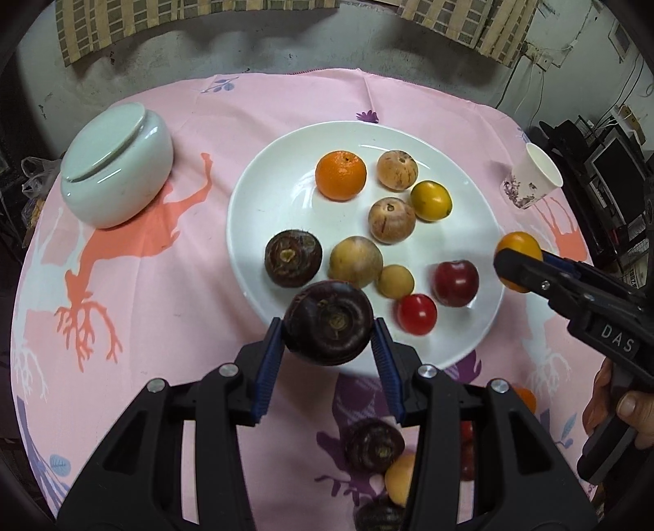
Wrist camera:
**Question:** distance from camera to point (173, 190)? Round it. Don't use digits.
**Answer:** twenty-two centimetres

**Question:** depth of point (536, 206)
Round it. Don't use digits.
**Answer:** twenty-nine centimetres

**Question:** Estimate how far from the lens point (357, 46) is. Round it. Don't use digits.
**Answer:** sixty centimetres

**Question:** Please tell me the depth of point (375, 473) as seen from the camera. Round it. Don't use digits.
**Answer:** thirteen centimetres

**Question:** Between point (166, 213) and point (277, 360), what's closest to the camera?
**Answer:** point (277, 360)

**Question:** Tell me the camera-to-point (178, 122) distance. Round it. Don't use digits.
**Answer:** twenty-five centimetres

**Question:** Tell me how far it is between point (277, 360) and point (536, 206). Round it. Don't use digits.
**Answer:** forty-two centimetres

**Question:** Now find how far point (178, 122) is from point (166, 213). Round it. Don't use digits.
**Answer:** fourteen centimetres

